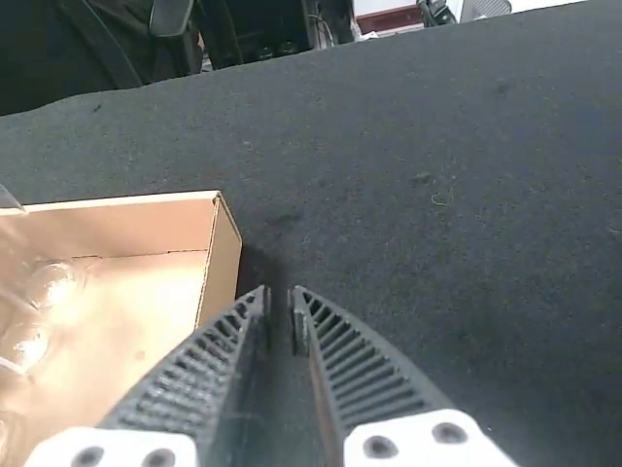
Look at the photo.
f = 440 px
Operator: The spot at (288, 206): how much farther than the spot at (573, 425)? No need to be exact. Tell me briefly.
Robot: Just about 10cm.
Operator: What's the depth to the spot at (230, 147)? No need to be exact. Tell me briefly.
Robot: I'd estimate 34cm.
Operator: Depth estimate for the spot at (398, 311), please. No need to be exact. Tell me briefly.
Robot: 24cm from the camera.
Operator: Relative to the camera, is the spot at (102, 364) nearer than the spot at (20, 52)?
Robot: Yes.
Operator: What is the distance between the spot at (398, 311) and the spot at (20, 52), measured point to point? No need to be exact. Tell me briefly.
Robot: Straight line: 58cm.
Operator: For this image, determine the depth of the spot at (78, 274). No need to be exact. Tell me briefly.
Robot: Roughly 29cm.
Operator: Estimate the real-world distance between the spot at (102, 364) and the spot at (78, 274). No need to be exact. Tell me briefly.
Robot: Roughly 7cm in a straight line.
